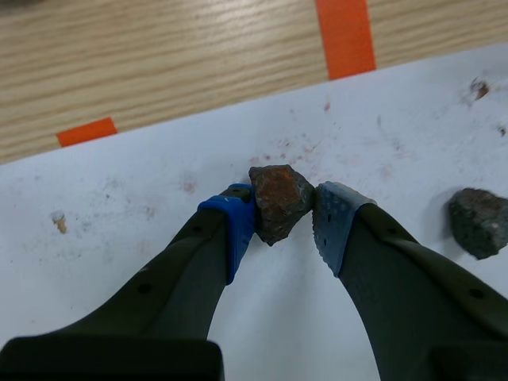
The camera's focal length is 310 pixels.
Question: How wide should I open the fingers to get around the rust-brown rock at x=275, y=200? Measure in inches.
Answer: 1.0

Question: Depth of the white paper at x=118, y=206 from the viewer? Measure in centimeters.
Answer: 11.7

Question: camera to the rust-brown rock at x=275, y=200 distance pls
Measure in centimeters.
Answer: 12.4

